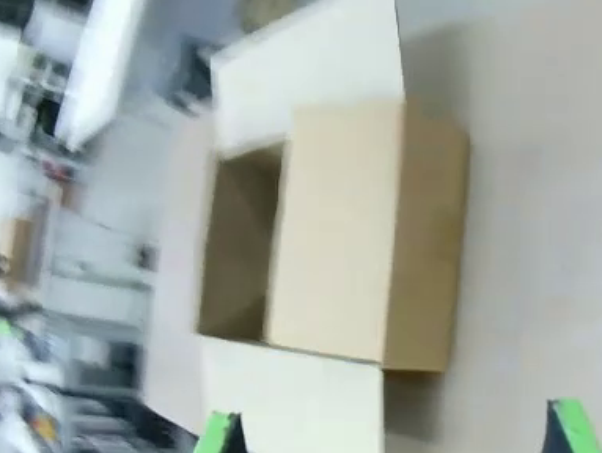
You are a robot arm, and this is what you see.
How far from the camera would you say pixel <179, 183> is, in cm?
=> The camera is 115.2 centimetres from pixel <179, 183>.
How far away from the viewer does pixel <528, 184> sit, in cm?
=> Pixel <528, 184> sits about 50.6 centimetres away.
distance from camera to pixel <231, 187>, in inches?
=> Roughly 31.4 inches from the viewpoint.
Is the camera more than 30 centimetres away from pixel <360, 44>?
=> yes
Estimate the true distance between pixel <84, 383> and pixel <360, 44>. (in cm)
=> About 245.3 centimetres, straight-line.
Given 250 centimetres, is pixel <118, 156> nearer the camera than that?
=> no
